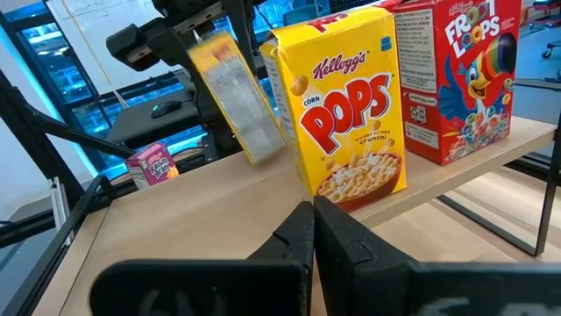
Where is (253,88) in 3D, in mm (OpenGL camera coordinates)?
(-31, 64, -262)

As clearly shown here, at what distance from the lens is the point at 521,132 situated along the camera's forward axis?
23.9 centimetres

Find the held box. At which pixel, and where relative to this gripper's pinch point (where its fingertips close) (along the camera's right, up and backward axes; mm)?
(234, 100), offset (-59, 71, -154)

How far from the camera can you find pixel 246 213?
24.4 cm

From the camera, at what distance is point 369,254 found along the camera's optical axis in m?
0.063

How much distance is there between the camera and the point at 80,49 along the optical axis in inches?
111.57

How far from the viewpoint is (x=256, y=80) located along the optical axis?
270 millimetres

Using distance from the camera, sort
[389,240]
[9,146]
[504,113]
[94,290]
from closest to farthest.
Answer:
[94,290], [504,113], [389,240], [9,146]

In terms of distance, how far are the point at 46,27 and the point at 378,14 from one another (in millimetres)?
3754

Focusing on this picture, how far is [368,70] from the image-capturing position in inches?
6.72

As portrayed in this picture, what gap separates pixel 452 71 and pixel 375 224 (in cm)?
12.0

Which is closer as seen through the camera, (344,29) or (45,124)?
(344,29)

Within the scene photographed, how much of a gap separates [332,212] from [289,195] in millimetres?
165

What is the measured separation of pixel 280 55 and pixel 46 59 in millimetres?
3789

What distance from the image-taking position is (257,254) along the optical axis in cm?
6.4

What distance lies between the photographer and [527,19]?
3.656 m

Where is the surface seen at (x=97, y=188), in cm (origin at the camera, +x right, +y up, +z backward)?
(-21.4, -3.4, -32.0)
